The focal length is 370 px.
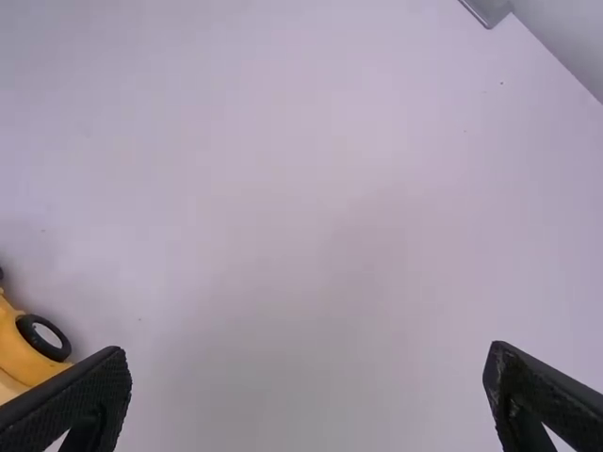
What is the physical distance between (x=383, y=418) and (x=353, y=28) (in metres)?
0.248

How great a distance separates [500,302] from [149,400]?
0.211 m

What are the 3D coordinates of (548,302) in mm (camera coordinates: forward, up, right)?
(238, -47, 160)

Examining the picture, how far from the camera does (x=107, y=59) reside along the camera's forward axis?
0.698 ft

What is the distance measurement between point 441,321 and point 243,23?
22.4cm

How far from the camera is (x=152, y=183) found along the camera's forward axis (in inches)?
8.02

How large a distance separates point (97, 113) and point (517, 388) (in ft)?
0.749

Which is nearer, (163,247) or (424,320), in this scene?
(163,247)

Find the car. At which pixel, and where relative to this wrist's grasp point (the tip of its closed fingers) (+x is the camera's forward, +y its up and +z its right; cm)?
(28,353), offset (5.6, -1.6, -11.4)

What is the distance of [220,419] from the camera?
0.187 metres

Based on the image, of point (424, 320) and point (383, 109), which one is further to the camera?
point (383, 109)

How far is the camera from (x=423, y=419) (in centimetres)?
20.7

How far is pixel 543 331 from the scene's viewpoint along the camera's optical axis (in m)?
0.233

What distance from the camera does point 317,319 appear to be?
8.13 inches

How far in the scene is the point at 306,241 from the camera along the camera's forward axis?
0.214 metres

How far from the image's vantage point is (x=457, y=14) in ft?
0.900

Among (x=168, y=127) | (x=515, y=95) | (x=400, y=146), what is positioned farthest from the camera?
(x=515, y=95)

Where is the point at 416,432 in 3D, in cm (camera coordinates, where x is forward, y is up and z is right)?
(20.4, -11.3, 6.4)
